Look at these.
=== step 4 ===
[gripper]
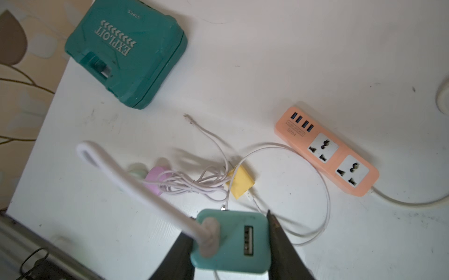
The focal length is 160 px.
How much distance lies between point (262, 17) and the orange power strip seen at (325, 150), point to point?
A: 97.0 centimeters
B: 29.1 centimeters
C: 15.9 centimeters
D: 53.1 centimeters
B
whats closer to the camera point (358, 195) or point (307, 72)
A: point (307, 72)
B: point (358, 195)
B
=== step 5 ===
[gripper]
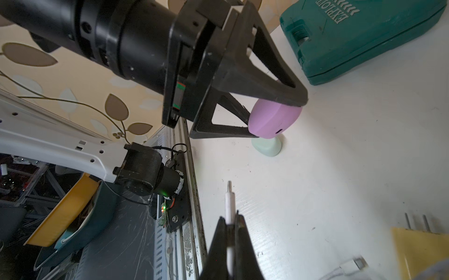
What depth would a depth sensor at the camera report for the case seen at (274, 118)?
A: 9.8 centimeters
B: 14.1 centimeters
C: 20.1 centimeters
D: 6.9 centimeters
B
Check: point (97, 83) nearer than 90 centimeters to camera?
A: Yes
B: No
A
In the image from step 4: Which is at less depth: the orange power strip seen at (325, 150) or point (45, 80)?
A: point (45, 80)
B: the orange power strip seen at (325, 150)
B
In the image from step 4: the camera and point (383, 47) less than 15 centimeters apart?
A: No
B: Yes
A
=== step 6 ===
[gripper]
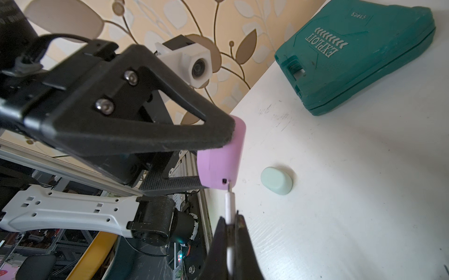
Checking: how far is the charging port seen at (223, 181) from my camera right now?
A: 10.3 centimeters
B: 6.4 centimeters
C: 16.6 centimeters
A
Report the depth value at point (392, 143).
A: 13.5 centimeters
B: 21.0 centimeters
B
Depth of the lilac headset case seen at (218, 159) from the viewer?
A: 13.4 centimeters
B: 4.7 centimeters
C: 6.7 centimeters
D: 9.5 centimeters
D
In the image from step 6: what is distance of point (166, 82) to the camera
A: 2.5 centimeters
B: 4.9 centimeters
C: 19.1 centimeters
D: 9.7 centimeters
D
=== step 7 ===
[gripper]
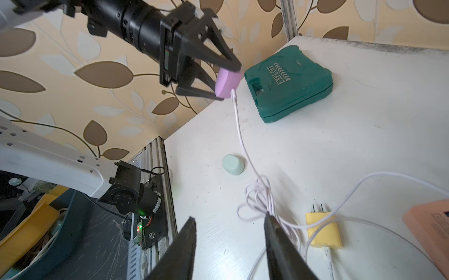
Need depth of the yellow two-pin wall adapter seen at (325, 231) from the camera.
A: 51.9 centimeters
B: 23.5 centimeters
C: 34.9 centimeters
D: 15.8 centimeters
B
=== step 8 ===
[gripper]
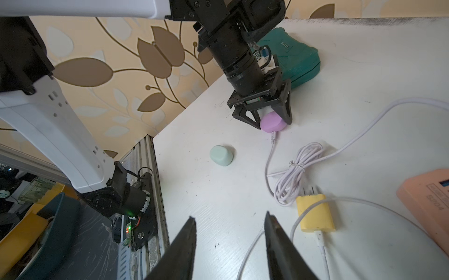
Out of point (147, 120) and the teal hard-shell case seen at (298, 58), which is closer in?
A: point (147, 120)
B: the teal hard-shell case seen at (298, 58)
B
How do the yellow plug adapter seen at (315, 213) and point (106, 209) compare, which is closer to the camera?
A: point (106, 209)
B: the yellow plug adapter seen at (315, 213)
B
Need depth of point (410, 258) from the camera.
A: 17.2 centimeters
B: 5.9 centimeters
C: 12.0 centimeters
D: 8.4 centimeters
A
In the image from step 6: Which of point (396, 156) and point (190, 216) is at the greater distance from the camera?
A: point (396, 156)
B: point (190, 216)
B
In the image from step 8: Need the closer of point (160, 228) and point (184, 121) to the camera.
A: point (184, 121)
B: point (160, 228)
B
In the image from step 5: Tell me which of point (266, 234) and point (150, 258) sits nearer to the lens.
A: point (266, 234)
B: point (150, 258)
A
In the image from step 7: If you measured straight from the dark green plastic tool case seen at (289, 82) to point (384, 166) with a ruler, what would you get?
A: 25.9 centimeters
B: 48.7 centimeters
A
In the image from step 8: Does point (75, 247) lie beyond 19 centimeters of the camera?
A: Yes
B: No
A
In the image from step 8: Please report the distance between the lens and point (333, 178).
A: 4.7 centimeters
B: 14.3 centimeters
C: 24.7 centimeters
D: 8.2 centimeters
C
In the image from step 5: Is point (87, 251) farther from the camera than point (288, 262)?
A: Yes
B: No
A
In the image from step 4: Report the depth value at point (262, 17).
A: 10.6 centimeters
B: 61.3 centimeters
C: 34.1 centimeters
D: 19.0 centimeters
C
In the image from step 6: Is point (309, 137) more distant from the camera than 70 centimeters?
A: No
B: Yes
A
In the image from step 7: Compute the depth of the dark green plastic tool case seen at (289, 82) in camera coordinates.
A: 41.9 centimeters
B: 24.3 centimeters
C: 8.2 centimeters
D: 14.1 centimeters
A
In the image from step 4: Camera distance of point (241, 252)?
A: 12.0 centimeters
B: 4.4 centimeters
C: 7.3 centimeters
C
